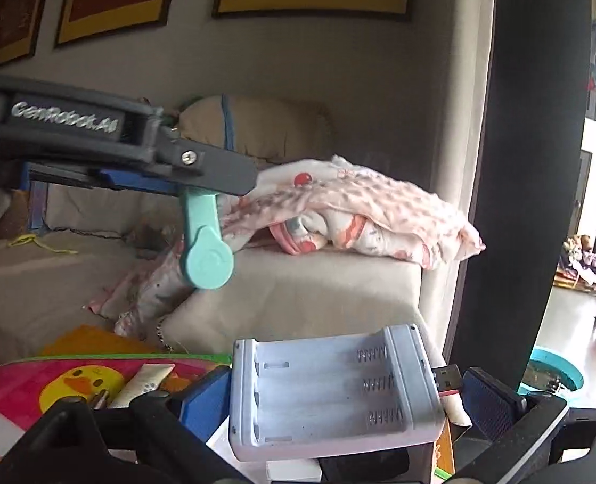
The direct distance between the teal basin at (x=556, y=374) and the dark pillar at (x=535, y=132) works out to 100.7 centimetres.
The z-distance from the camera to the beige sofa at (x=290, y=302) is 46.4 centimetres.
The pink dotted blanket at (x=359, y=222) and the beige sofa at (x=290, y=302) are 13.0 centimetres apart.
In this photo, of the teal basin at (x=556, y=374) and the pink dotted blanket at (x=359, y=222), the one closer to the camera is the pink dotted blanket.
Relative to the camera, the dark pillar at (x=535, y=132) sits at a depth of 80.5 centimetres.
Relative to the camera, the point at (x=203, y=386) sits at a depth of 11.2 centimetres.
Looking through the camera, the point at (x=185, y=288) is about 56.3 centimetres away.
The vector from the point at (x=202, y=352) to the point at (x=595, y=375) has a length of 182.8 centimetres.
